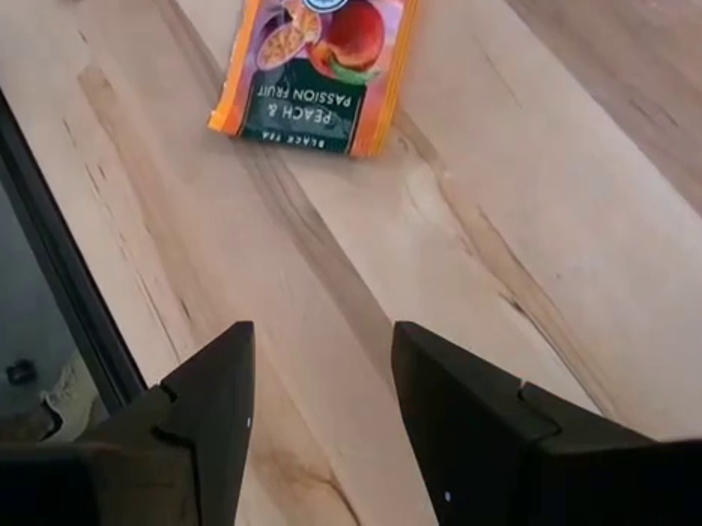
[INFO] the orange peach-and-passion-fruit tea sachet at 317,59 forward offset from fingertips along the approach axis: 85 mm
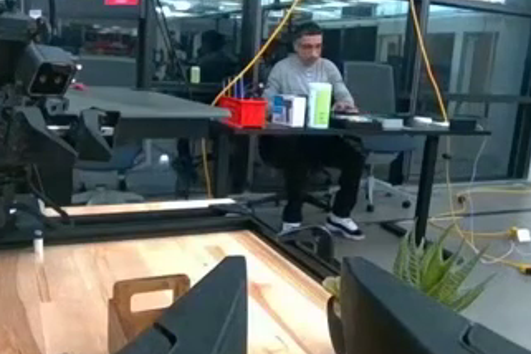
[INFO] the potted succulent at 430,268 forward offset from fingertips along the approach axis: 281 mm
